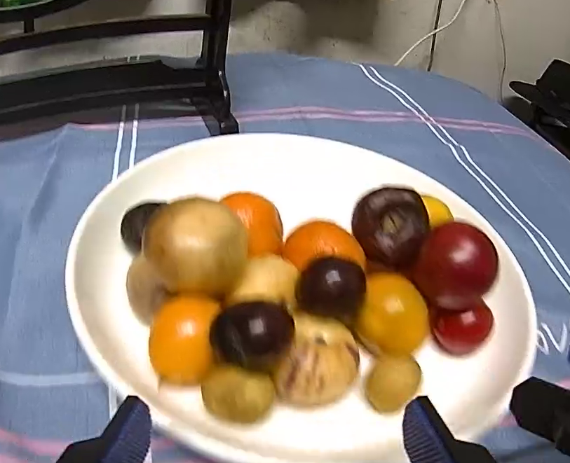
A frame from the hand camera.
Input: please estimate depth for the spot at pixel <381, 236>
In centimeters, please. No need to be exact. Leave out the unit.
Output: 21
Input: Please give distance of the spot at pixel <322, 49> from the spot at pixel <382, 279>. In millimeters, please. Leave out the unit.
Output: 979
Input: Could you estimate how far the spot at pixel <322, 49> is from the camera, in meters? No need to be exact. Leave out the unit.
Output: 1.04
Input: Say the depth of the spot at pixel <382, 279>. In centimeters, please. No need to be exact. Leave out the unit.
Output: 20
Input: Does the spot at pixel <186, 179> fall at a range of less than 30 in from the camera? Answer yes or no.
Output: Yes
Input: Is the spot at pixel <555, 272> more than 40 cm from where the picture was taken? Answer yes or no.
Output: No
